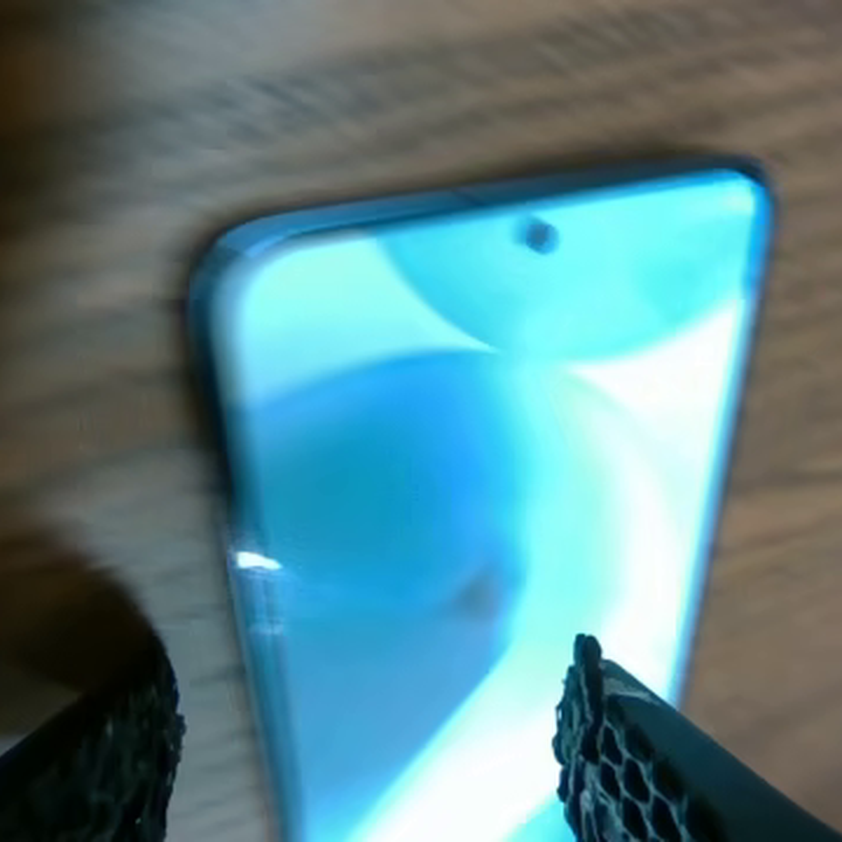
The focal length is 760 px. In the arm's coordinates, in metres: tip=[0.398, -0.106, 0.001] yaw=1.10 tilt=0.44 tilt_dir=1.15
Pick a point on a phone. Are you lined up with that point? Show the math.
Phone: pixel (473, 342)
Going straight down, the gripper lands at: (343, 647)
Offset right in the picture ≈ 0.017 m
Offset up in the picture ≈ 0.041 m
Picture right, in the arm's axes = (cos(yaw), sin(yaw)) = (cos(1.10), sin(1.10)) = (0.454, 0.891)
Picture up, in the arm's axes = (-sin(yaw), cos(yaw)) = (-0.891, 0.454)
Move = offset right * picture right + offset up * picture up = 0.017 * (0.454, 0.891) + 0.041 * (-0.891, 0.454) = (-0.029, 0.034) m
New position = tip + move = (0.398, -0.106) + (-0.029, 0.034) = (0.369, -0.072) m
Distance to move = sqrt((-0.029)^2 + 0.034^2) = 0.045 m
Lined up (within 0.02 m)? 0.045 >= 0.02, so no
